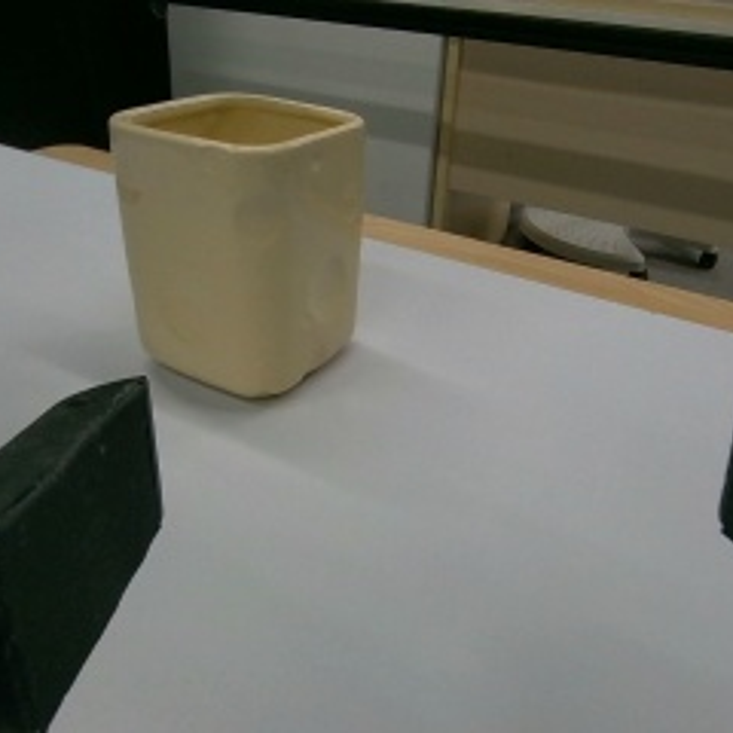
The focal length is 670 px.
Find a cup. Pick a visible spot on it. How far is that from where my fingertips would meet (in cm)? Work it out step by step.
Where the fingertips would meet: at (435, 404), depth ≈ 11.2 cm
Cup: at (239, 163), depth ≈ 22.6 cm
Forward = object depth - fingertip depth = 22.6 - 11.2 = 11.4 cm
Right of the fingertips ≈ -5.8 cm
Down from the fingertips ≈ -7.6 cm
Distance = √(forward² + right² + down²) = √(11.4² + (-5.8)² + (-7.6)²) = 14.9 cm
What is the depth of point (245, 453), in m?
0.259
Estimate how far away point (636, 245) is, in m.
2.052
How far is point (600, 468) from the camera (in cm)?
26.3
